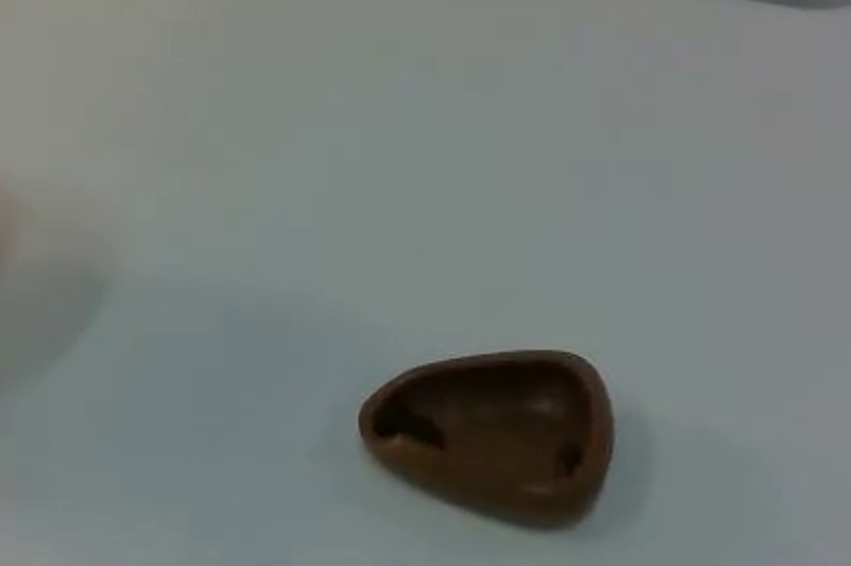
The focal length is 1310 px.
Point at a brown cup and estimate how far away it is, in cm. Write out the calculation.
Pixel: (493, 435)
Edge pixels: (361, 439), (614, 439)
Size in the image = 614 - 361 = 253 px
Real size ≈ 9.2 cm
Distance from the camera = focal length * real size / size in the image = 1310 * 9.2 / 253 = 47.6 cm
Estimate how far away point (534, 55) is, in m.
0.680
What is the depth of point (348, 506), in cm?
48.9
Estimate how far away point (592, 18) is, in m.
0.700
